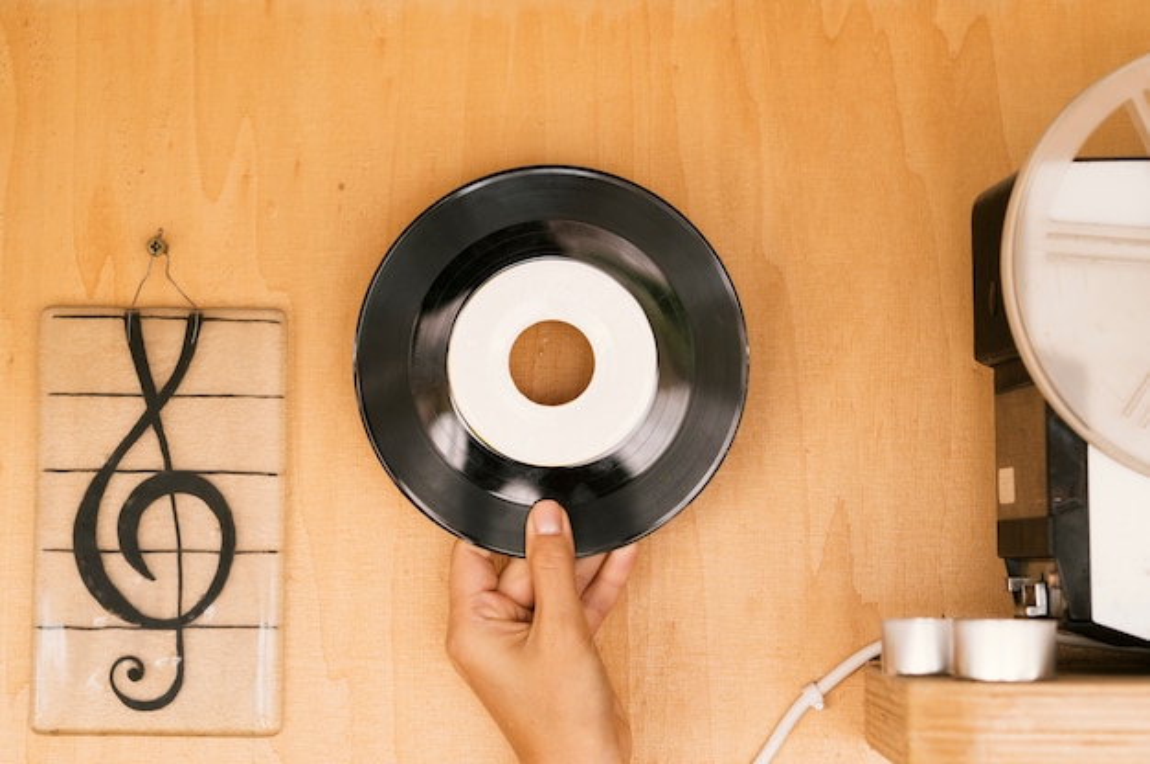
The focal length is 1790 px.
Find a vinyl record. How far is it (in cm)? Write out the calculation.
Location: (517, 289)
Edges: (355, 359), (744, 359)
Size in pixels = 744 - 355 = 389 px
True size ≈ 17.4 cm
Depth = focal length × true size / size in pixels = 1790 × 17.4 / 389 = 80.1 cm
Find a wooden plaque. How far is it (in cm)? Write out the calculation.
Location: (158, 520)
Edges: (155, 730), (166, 311)
Size in pixels = √((166 - 155)² + (730 - 311)²) = 419 px
True size ≈ 19.6 cm
Depth = focal length × true size / size in pixels = 1790 × 19.6 / 419 = 83.7 cm
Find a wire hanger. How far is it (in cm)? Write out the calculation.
Location: (153, 256)
Edges: (157, 230), (193, 309)
Size in pixels = √((193 - 157)² + (309 - 230)²) = 87 px
True size ≈ 4.1 cm
Depth = focal length × true size / size in pixels = 1790 × 4.1 / 87 = 84.4 cm
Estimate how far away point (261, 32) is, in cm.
86.1
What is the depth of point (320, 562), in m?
0.84
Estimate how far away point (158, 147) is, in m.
0.86
